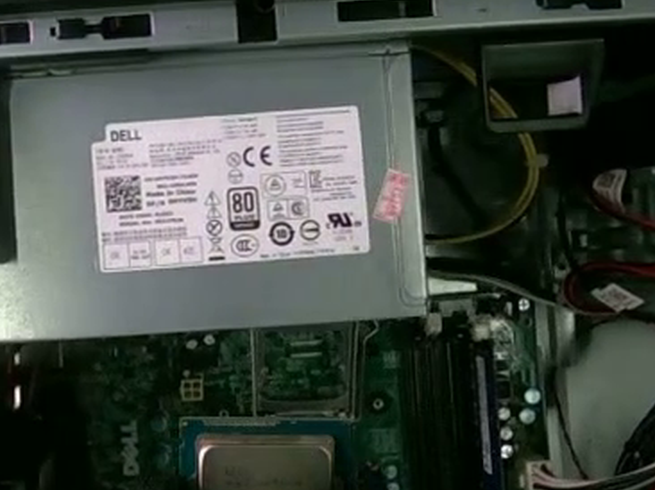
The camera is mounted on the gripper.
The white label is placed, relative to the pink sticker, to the left in this shot.
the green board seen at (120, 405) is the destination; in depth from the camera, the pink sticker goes farther
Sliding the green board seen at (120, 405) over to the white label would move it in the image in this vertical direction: up.
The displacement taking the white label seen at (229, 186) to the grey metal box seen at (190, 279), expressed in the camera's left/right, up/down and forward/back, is 1.1 cm to the left, 2.7 cm down and 0.1 cm back.
